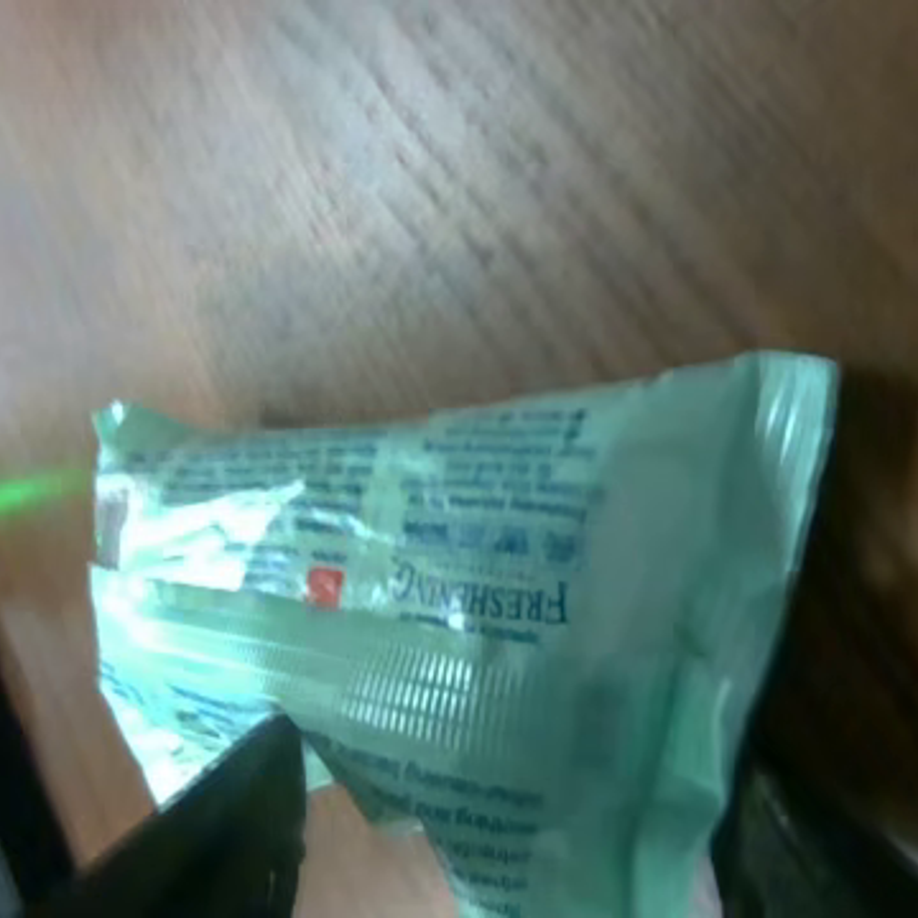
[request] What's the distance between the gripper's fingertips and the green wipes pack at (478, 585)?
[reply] 0.9 in.
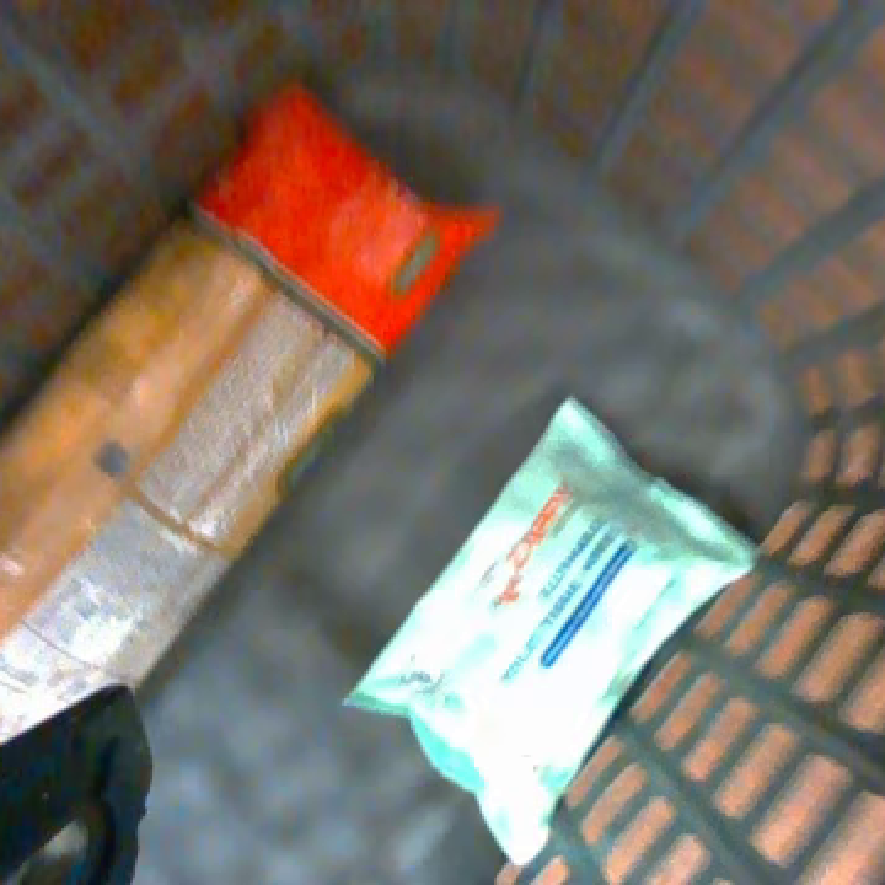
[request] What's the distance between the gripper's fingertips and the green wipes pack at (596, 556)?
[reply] 7.0 in.
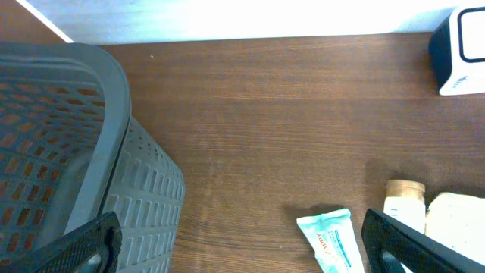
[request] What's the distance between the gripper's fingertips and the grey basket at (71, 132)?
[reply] 16.3 in.
